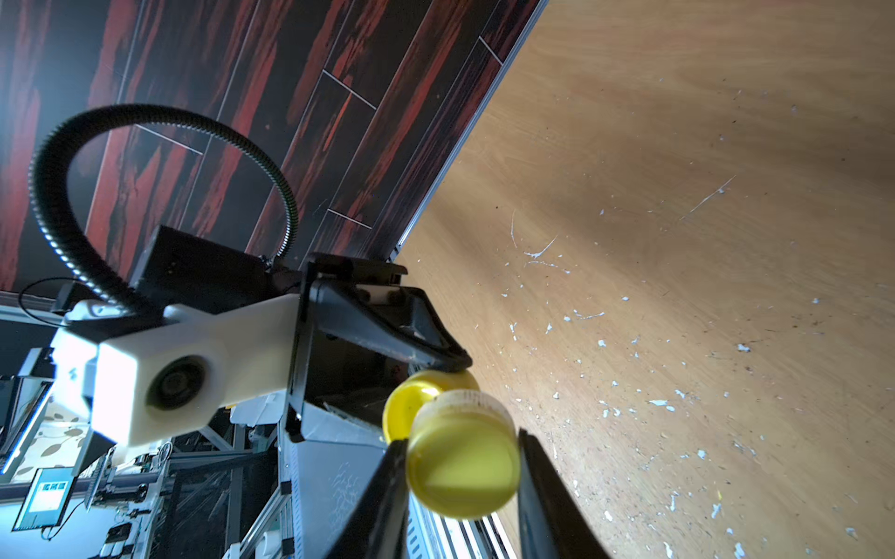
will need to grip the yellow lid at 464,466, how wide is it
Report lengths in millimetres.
~29 millimetres.
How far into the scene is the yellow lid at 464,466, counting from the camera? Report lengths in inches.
~3.2 inches.
